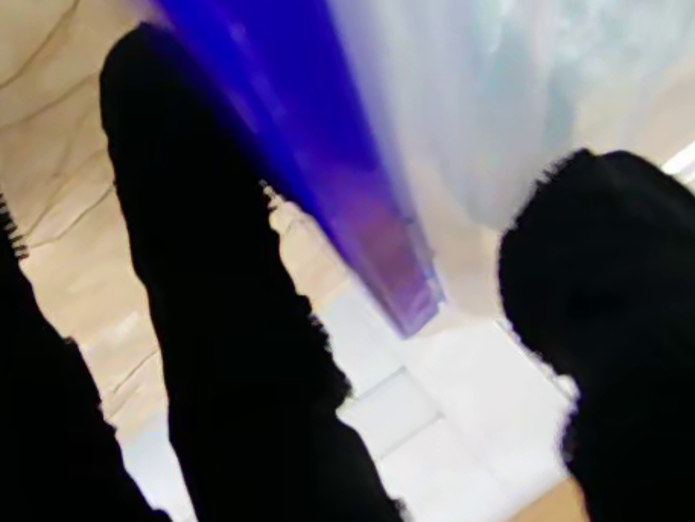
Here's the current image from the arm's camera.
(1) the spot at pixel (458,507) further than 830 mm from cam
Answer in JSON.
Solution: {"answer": false}
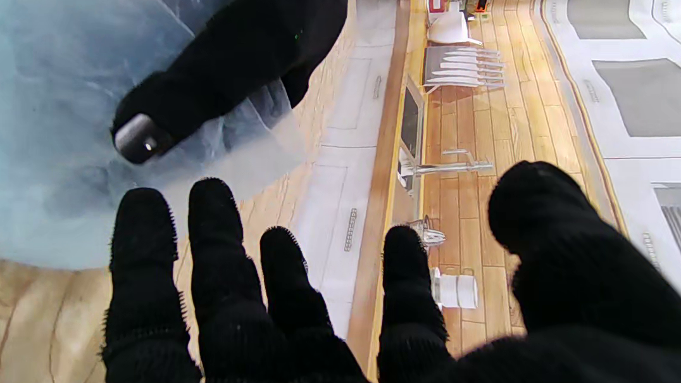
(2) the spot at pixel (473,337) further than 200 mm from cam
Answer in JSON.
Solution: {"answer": true}
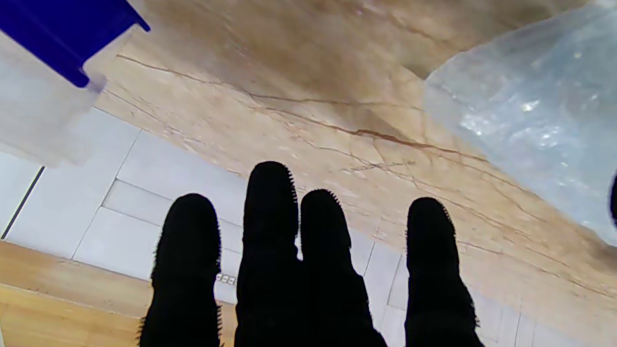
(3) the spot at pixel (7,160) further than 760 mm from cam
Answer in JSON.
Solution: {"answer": false}
